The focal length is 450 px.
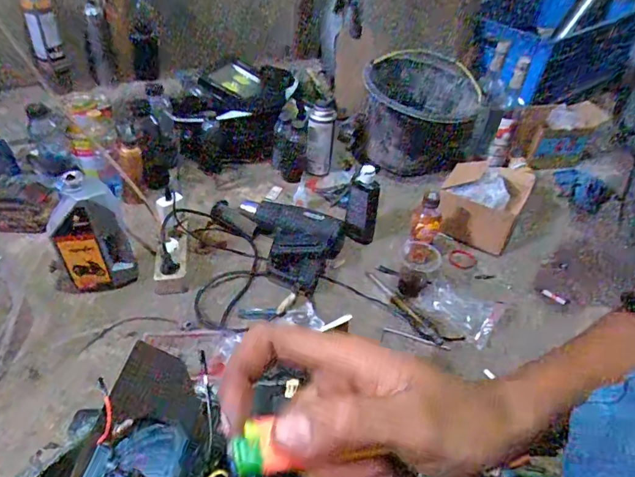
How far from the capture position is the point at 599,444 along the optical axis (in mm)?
268

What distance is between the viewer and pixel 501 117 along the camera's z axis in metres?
1.053

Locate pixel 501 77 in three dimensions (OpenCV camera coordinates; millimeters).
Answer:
(440, -386, 1108)

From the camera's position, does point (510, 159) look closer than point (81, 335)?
No

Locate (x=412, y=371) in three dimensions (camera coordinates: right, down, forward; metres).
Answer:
(0.045, 0.064, 0.219)

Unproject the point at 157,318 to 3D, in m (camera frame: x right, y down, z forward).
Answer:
(-0.277, 0.138, 0.758)

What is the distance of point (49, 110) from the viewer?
3.010 ft

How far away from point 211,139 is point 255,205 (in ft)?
0.832

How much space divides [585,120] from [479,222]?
21.79 inches

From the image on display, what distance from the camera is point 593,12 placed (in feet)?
4.700

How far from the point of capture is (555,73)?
110.3cm

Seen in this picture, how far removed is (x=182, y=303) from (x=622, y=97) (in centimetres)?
125.5

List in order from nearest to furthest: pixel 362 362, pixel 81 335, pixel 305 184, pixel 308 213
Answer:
pixel 362 362, pixel 81 335, pixel 308 213, pixel 305 184

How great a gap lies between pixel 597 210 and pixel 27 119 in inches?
50.50

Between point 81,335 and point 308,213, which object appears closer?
point 81,335

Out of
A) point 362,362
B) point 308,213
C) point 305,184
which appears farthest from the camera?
point 305,184

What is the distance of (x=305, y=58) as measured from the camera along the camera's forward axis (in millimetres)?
1348

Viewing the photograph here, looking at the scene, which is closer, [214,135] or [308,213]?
[308,213]

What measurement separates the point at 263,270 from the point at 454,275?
35.6cm

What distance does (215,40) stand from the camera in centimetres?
122.1

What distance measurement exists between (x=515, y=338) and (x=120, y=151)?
82.9 centimetres

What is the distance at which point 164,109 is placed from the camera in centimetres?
104.6

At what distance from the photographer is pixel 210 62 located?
4.319 feet
